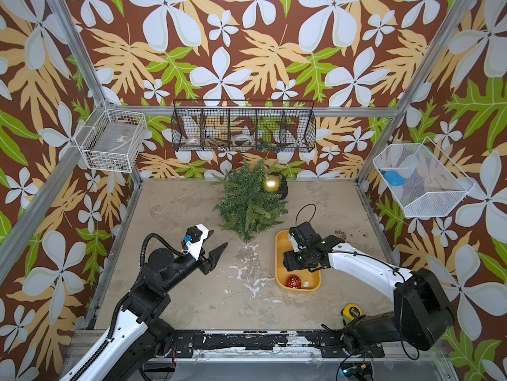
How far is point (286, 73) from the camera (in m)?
0.850
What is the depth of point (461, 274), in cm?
68.8
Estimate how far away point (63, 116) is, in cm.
73.3
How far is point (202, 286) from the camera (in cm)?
88.5
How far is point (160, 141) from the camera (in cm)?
108.9
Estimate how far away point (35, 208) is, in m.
0.591
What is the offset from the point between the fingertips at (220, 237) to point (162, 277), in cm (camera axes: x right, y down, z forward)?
-12.0, 6.8, -15.5
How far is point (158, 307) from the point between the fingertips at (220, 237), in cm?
24.3
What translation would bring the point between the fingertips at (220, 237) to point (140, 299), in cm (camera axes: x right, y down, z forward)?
-17.3, 11.9, -15.2
